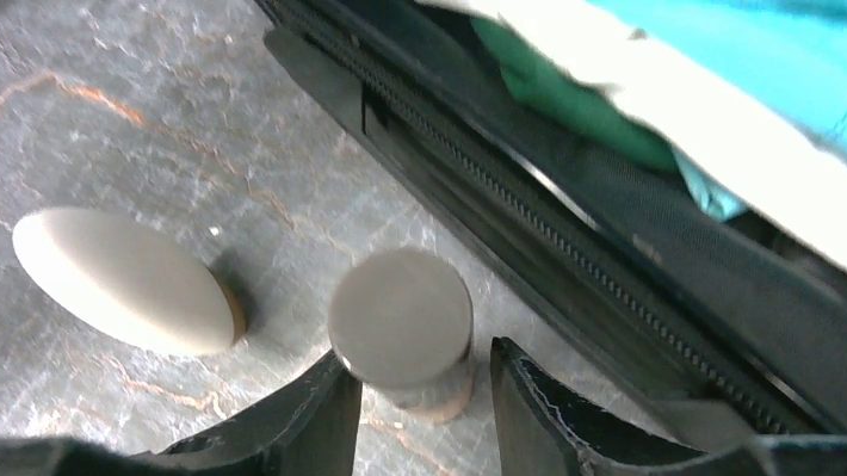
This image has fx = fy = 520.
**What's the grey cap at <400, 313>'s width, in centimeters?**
2.9 cm

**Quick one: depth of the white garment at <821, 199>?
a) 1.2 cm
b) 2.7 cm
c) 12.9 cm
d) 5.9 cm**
c

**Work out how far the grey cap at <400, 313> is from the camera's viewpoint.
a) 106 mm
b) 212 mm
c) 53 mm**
a

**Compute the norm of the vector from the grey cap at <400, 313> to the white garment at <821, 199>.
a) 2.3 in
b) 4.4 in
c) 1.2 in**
b

